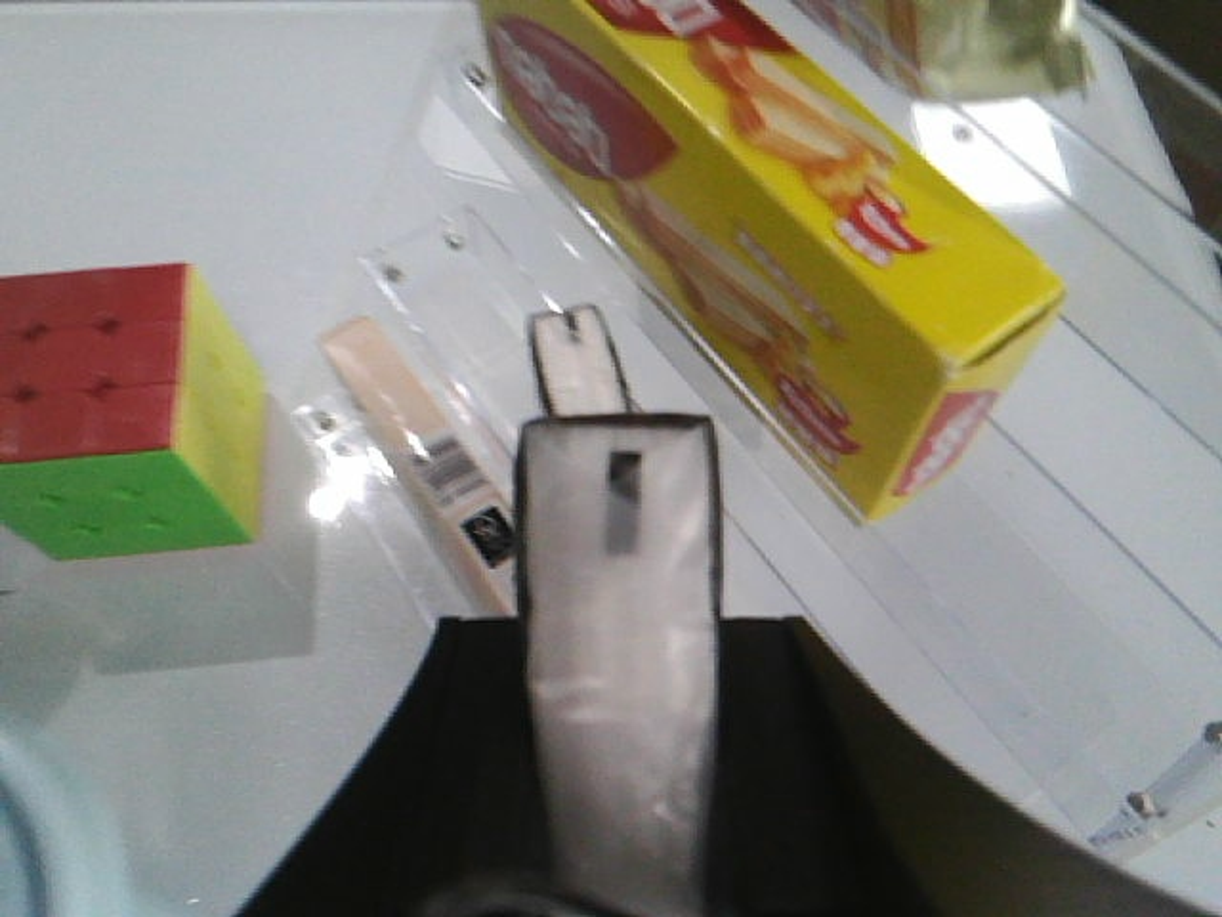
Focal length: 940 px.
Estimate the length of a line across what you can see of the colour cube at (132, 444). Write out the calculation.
True size ~ 12.5 cm
Endpoints: (132, 268), (132, 553)
Apparent size = 553 - 268 = 285 px
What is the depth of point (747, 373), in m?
0.284
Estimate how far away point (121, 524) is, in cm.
39.8
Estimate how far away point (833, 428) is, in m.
0.258
